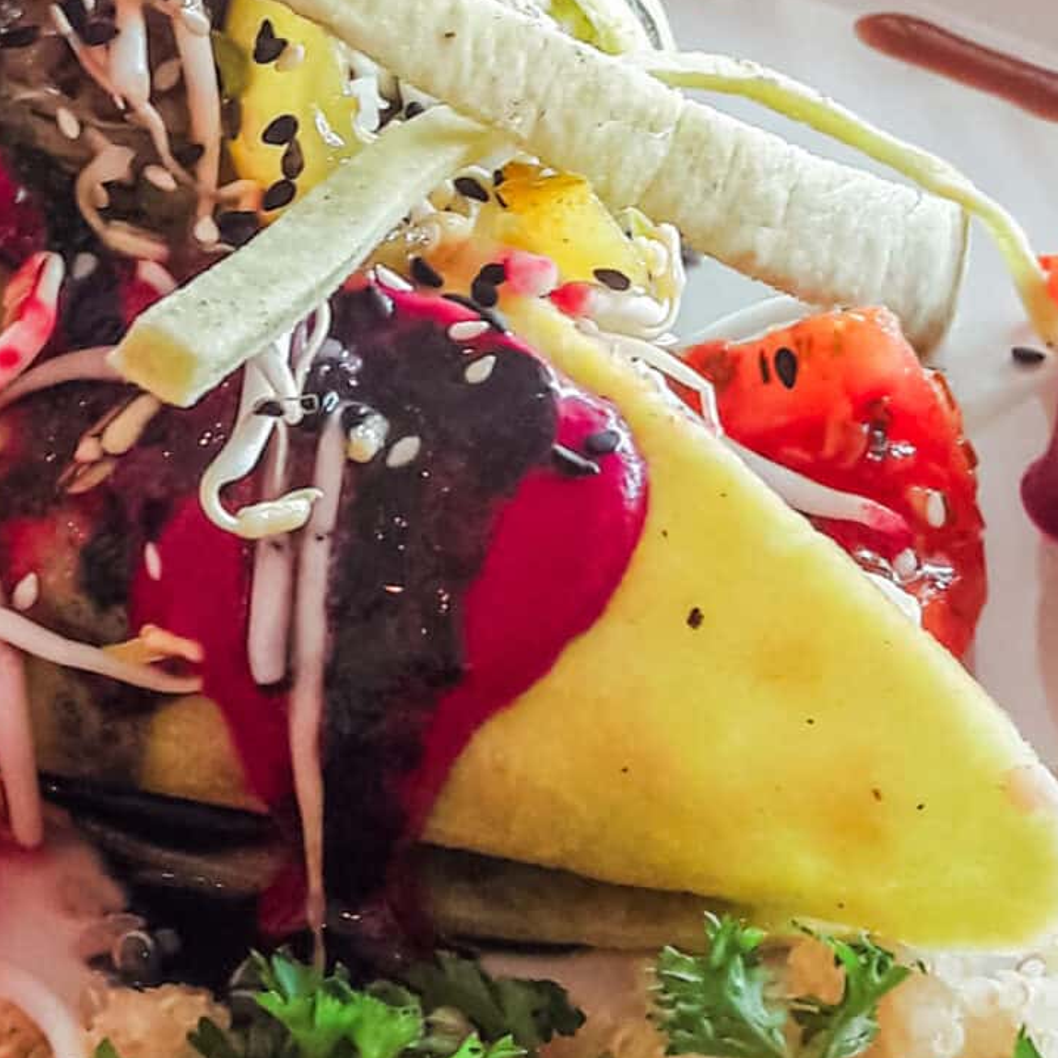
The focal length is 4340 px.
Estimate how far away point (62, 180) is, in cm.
42.1
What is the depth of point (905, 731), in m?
0.38
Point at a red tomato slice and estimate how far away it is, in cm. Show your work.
Position in the image: (867, 448)
Edges: (775, 335), (986, 596)
Apparent size = √((986 − 775)² + (596 − 335)²) = 336 px
Actual size ≈ 3.3 cm
Distance = focal length × actual size ÷ apparent size = 4340 × 3.3 ÷ 336 = 42.6 cm
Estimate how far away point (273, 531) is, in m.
0.39
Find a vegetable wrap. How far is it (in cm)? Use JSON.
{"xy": [444, 625], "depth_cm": 39.4}
